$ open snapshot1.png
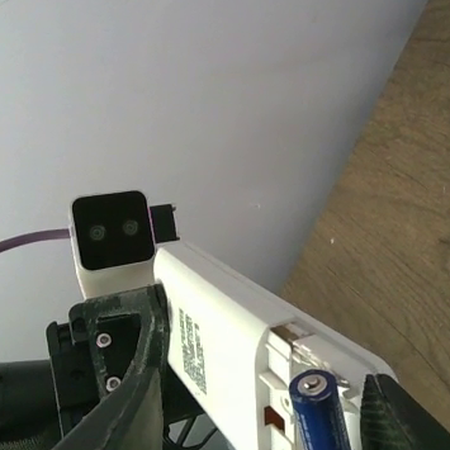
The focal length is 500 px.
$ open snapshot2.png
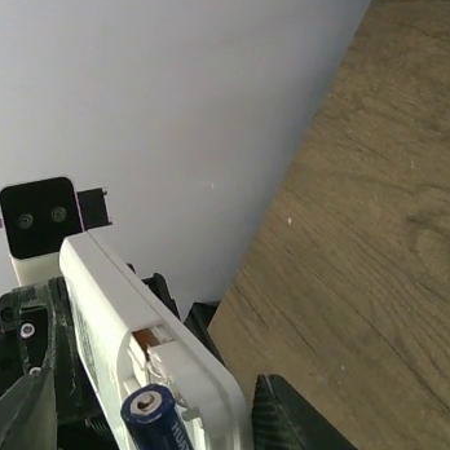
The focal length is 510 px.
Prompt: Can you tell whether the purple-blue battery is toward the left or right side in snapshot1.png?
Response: Right.

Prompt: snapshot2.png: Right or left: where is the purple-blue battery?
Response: Left.

